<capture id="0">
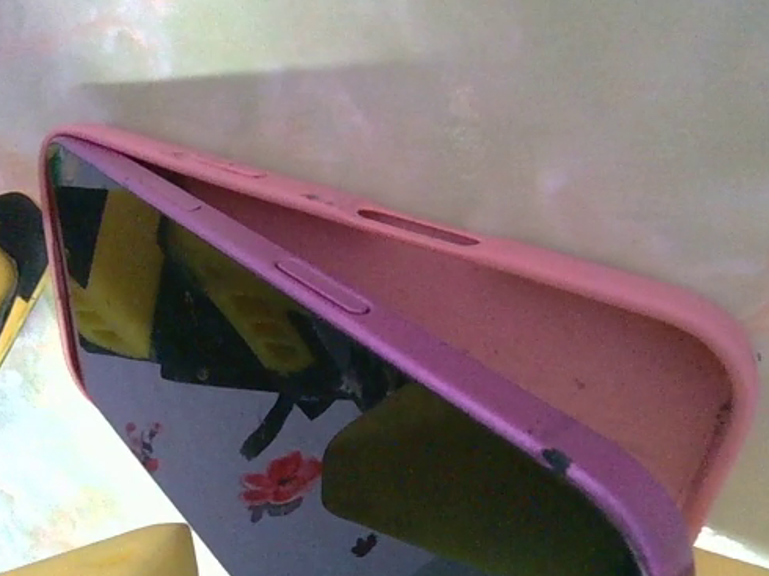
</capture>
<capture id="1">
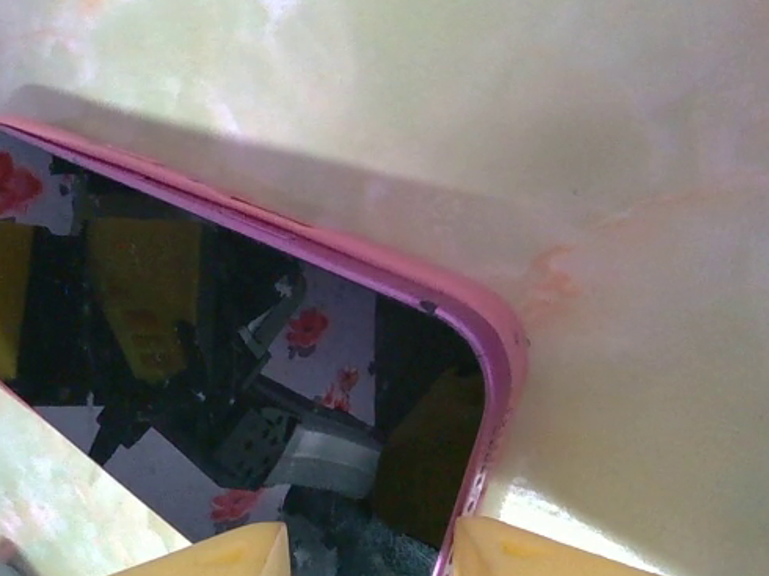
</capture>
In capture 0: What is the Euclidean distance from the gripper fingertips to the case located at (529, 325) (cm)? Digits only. 4.2
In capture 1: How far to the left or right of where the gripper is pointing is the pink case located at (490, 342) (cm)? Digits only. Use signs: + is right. 1.7
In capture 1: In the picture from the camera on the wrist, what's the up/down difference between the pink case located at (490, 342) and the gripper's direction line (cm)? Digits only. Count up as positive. 3.1
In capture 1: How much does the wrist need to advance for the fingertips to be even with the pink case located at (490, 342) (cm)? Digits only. 0.8
